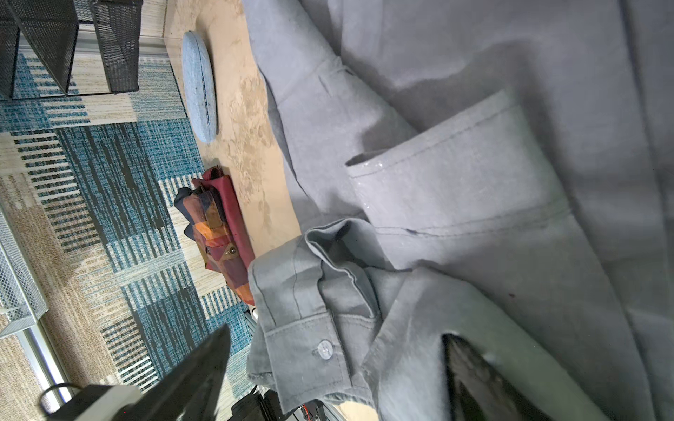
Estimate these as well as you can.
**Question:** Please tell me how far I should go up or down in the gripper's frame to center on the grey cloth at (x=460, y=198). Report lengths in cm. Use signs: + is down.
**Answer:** -4

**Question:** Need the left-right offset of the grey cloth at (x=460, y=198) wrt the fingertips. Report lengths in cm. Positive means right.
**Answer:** 6

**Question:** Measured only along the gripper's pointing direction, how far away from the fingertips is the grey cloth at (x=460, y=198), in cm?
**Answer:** 4

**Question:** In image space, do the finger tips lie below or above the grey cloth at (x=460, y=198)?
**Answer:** below

